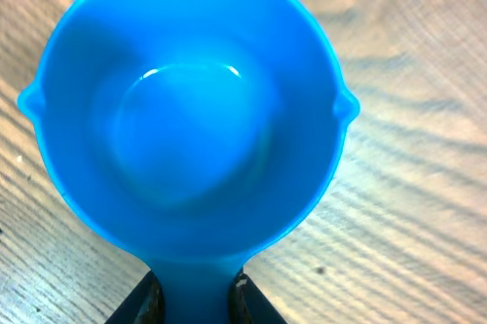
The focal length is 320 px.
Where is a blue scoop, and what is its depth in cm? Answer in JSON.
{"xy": [188, 103], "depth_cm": 13.0}
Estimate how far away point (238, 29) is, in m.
0.109
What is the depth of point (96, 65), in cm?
10.7
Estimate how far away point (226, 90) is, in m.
0.128
